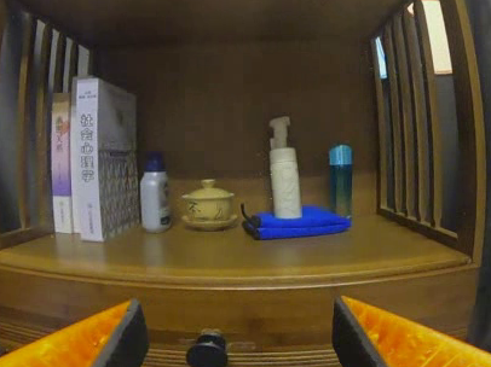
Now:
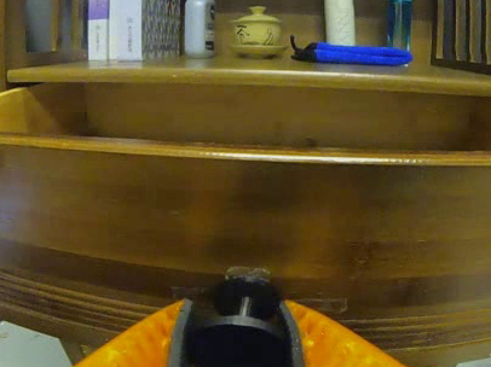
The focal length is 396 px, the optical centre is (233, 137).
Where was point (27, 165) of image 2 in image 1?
out of view
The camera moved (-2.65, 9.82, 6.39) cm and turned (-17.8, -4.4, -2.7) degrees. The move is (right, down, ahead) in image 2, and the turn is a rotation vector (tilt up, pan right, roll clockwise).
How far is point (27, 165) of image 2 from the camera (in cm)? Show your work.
Match in image 1: out of view, so can't triangulate
Depth by eye ≈ 15.7 cm
